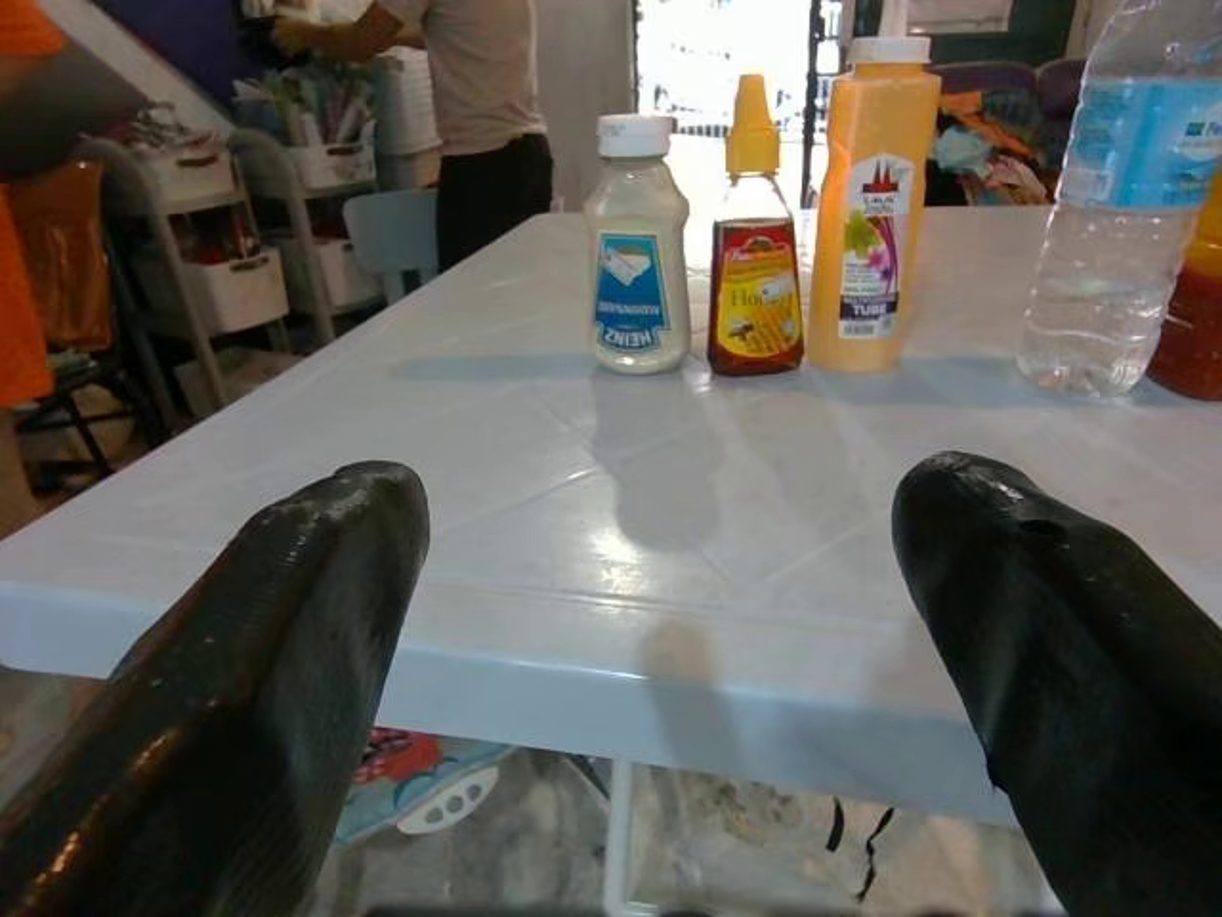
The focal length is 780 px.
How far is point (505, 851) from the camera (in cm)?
96.6
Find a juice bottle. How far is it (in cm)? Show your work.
Position in the image: (884, 106)
Edge pixels: (851, 369), (892, 38)
Size in pixels = √((892 - 851)² + (369 - 38)²) = 334 px
Actual size ≈ 16.6 cm
Depth = focal length × actual size / size in pixels = 780 × 16.6 / 334 = 38.8 cm
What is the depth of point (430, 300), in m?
0.633
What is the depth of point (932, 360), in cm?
45.7
